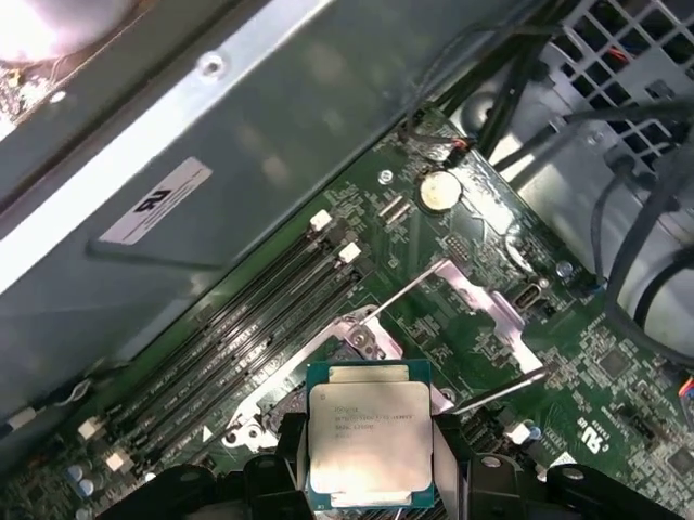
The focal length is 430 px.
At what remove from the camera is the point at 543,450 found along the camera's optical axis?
21.2 centimetres

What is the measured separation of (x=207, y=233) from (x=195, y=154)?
0.057m

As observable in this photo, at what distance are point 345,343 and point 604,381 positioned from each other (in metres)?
0.131

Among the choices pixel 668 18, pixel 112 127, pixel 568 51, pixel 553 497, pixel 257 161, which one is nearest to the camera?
pixel 112 127

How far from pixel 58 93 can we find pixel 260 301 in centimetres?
15.3

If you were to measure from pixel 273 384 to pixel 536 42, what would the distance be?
219 mm

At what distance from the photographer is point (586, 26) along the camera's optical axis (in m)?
0.191

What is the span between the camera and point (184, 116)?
0.231 ft

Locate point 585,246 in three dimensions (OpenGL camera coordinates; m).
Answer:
(0.128, 0.010, -0.227)

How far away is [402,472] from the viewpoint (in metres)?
0.150

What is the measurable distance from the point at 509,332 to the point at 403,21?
0.152 metres

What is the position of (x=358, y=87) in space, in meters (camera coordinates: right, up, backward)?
(0.005, 0.060, -0.144)

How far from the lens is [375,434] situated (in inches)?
5.95

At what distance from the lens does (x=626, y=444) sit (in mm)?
211

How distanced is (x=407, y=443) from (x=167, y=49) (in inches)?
5.40

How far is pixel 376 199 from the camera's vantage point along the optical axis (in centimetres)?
21.8

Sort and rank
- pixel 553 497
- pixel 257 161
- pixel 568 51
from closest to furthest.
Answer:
pixel 553 497, pixel 257 161, pixel 568 51

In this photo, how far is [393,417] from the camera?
0.152 meters

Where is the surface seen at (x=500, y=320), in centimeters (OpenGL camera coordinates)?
(7.8, -2.8, -21.4)

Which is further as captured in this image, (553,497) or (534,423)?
(534,423)

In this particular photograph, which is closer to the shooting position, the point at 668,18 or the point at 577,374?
the point at 668,18

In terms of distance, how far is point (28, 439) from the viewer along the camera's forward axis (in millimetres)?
198

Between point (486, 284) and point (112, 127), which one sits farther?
point (486, 284)
